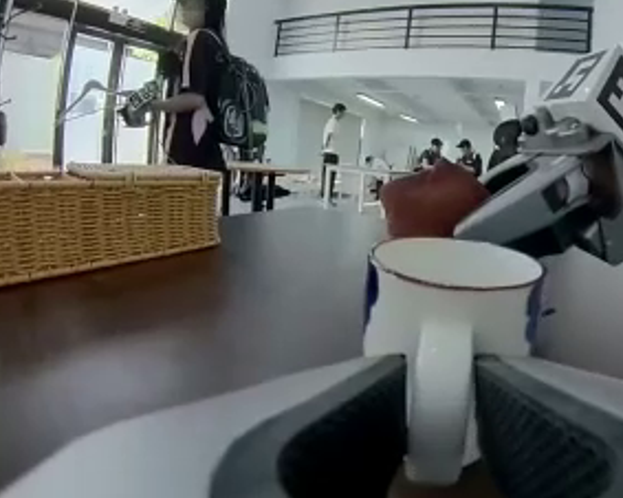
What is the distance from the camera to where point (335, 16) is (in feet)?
17.993

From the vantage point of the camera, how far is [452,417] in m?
0.096

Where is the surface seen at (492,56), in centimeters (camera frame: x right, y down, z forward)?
(261.9, -298.9, 400.7)

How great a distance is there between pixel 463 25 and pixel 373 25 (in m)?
1.699

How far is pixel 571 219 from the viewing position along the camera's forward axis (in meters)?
0.186

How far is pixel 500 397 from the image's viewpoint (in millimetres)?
82

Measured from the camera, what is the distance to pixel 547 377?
7.5cm

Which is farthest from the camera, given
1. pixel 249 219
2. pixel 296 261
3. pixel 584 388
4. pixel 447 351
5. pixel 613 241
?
pixel 249 219

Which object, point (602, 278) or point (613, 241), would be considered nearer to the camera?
point (613, 241)

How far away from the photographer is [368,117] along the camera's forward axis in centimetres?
668.9

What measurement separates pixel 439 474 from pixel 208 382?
5.83 inches

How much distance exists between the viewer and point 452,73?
4483mm

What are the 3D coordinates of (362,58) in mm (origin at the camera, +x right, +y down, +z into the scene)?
(732, -3421, 5392)

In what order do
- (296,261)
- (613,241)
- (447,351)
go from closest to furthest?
1. (447,351)
2. (613,241)
3. (296,261)

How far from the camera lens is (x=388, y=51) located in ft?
16.615

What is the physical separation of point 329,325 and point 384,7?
6376 millimetres

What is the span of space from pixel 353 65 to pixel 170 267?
6172mm

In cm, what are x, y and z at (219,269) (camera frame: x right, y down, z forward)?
(-10.7, 2.5, 40.8)

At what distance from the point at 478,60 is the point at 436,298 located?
556.9 centimetres

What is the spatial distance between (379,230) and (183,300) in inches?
17.12

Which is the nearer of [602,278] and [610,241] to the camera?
[610,241]

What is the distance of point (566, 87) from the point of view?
0.574ft

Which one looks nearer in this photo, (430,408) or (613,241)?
(430,408)
